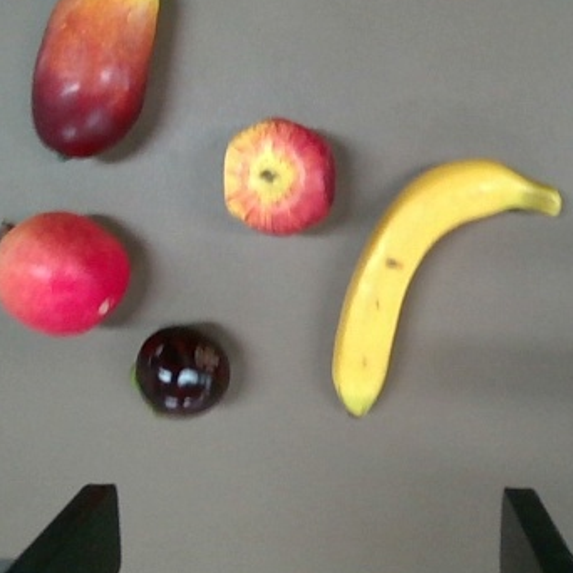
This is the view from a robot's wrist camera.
Question: Sweeping the banana seen at (458, 193) closer to the apple seen at (280, 161): fingers go on which side of the banana seen at (458, 193), left or right, in the camera view?
Answer: right

Question: Interpolating halfway from the elongated red-and-yellow fruit seen at (94, 61) toward the small dark fruit seen at (183, 369), is the new point to the right or left of where you started?
Answer: right

Question: If you traced a finger across the picture starting from its left side, would it hit the small dark fruit seen at (183, 369) after the banana seen at (458, 193)?
Answer: no

Question: With y pointing up, when moving the mouse from the banana seen at (458, 193) to the elongated red-and-yellow fruit seen at (94, 61), is the vertical offset positive or negative?
Answer: positive

Question: Seen from the camera, which direction should I sweep my arm to get from the elongated red-and-yellow fruit seen at (94, 61) over to the apple seen at (280, 161): left or right?
Answer: right

